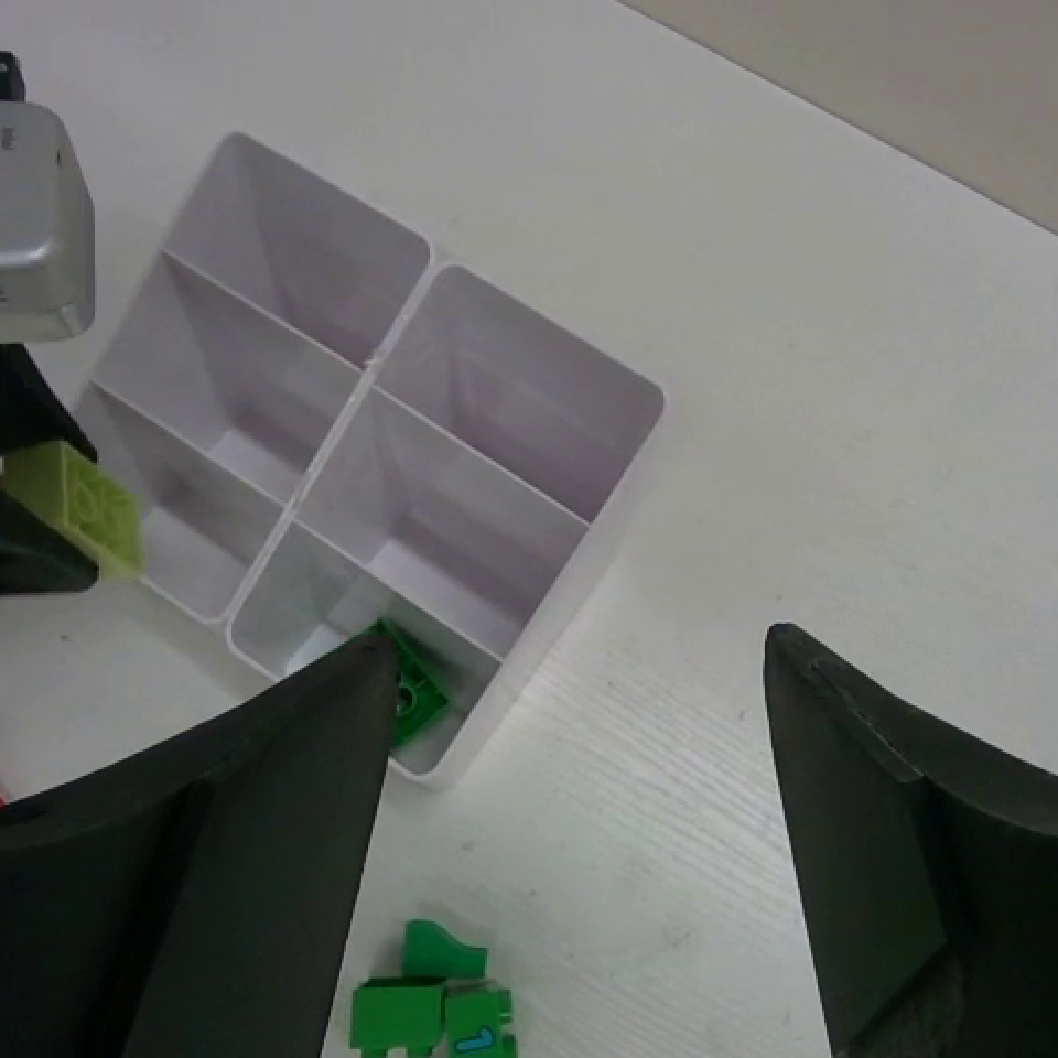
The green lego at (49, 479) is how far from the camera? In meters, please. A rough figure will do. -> 0.28 m
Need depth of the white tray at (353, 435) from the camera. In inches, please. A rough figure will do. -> 12 in
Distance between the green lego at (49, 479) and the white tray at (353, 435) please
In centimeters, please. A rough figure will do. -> 10 cm
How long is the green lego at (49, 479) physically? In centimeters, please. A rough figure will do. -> 5 cm
